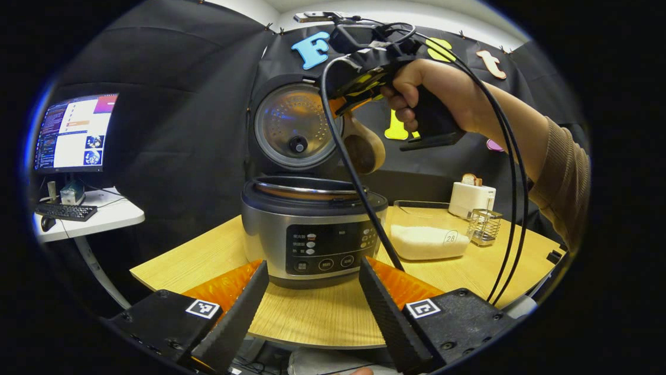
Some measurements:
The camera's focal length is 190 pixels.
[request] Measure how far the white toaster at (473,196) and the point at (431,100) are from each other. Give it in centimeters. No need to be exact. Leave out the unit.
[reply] 59
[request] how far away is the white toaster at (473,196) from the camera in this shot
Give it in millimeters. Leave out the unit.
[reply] 552
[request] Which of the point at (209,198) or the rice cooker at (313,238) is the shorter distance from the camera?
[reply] rice cooker at (313,238)
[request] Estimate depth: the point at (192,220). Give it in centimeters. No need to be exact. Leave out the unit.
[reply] 66
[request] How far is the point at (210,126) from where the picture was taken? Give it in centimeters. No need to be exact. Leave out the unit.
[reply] 67
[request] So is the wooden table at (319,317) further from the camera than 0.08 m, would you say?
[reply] yep
